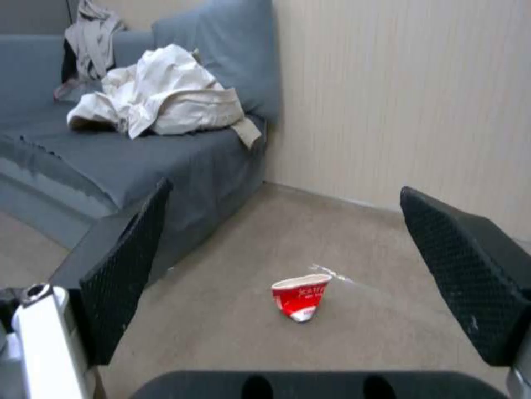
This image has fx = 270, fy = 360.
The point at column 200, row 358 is 0.000 metres above the floor.
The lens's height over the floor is 0.505 metres.
